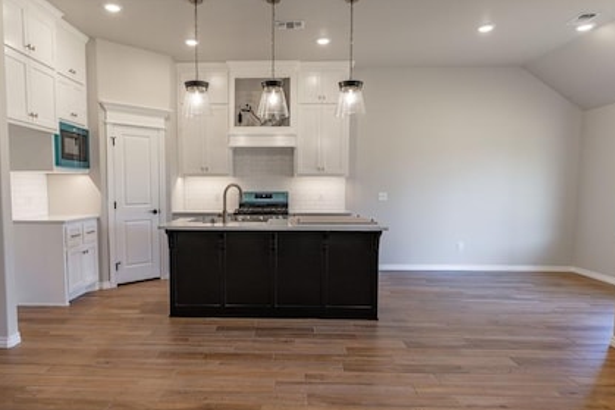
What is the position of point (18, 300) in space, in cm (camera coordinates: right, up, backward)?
(-315, -104, -404)

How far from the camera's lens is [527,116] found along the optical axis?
20.5 ft

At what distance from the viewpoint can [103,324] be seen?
11.6ft

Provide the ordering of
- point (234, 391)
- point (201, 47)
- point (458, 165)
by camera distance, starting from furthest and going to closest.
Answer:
point (458, 165), point (201, 47), point (234, 391)

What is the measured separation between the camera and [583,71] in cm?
550

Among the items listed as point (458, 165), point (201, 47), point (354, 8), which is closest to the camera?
point (354, 8)

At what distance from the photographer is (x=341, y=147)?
590 centimetres

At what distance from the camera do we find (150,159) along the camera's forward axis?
5.20m

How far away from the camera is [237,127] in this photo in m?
5.65

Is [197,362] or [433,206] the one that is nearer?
[197,362]

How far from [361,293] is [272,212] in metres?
2.26

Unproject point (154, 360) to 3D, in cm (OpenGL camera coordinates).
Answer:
(-114, -116, -283)

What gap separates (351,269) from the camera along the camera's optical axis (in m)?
3.88

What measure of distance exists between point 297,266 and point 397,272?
2666 millimetres

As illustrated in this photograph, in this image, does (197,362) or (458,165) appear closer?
(197,362)

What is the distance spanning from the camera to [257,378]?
2.63 meters

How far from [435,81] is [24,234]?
5756 millimetres

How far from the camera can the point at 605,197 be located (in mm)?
5850

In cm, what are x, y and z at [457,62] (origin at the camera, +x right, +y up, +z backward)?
(209, 202, -595)

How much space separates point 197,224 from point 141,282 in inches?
73.5

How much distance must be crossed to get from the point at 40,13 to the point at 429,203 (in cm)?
541

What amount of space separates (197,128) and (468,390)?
458cm
